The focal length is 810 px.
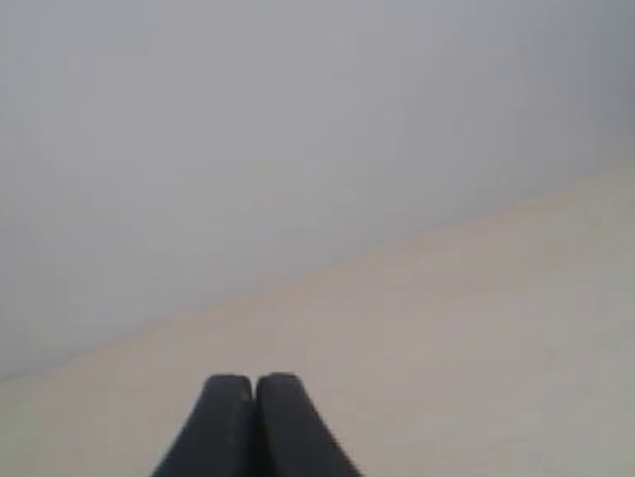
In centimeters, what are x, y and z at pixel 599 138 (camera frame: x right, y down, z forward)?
(23.3, -8.3, 69.6)

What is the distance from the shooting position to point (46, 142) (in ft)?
1.84

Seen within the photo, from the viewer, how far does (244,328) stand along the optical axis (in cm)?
63.5

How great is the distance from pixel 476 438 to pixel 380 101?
267mm

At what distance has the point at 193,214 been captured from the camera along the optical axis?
0.63 metres

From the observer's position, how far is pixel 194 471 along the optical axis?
88 millimetres

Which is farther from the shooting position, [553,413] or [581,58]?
[581,58]

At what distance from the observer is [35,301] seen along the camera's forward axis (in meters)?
0.63

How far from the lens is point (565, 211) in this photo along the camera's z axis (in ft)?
2.17

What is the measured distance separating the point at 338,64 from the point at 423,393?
9.56 inches

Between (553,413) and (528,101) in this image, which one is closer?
(553,413)

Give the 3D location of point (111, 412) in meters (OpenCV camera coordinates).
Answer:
(-0.152, 0.127, 0.592)

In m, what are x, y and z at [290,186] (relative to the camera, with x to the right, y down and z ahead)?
(-0.021, -0.041, 0.638)

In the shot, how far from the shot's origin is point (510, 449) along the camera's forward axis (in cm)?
45.4

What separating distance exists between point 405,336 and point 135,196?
0.735 feet

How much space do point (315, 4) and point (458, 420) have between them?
0.29m

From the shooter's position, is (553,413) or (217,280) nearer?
(553,413)

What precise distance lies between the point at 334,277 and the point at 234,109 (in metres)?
0.17

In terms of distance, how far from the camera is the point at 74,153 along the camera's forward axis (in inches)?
22.53

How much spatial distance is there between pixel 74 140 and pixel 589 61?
1.315ft

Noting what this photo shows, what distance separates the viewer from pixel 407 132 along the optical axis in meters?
0.64
